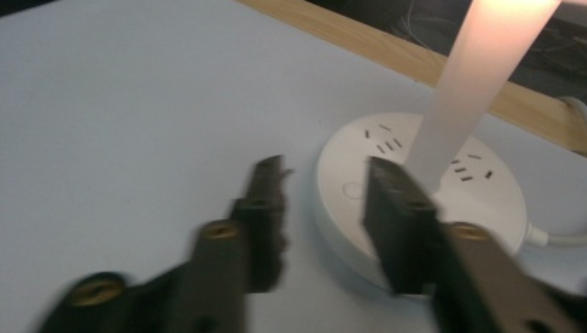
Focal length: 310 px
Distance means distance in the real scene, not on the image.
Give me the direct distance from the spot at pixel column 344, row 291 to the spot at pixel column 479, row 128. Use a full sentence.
Going straight from the spot at pixel column 344, row 291 to the spot at pixel column 479, row 128 covers 176 mm.

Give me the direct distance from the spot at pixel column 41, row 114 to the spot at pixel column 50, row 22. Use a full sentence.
Going straight from the spot at pixel column 41, row 114 to the spot at pixel column 50, row 22 covers 164 mm.

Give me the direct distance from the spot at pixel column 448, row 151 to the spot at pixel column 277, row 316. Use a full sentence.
Going straight from the spot at pixel column 448, row 151 to the spot at pixel column 277, row 316 covers 117 mm.

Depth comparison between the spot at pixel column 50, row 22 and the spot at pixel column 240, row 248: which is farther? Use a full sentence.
Out of the spot at pixel column 50, row 22 and the spot at pixel column 240, row 248, the one further from the camera is the spot at pixel column 50, row 22.

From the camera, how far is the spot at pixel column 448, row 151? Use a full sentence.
The distance from the camera to the spot at pixel column 448, row 151 comes out to 144 mm.

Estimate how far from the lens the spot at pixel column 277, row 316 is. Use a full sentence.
The spot at pixel column 277, row 316 sits 157 mm from the camera.

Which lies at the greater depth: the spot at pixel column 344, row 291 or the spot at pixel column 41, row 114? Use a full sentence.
Between the spot at pixel column 41, row 114 and the spot at pixel column 344, row 291, the one that lies farther from the camera is the spot at pixel column 41, row 114.

